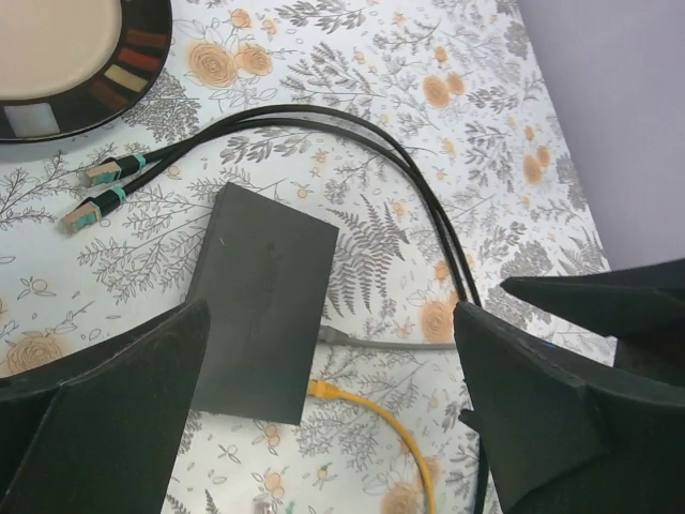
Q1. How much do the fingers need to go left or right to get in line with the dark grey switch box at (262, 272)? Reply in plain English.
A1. 5.2 centimeters to the left to line up with the dark grey switch box.

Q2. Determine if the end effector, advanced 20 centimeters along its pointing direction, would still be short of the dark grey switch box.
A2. No

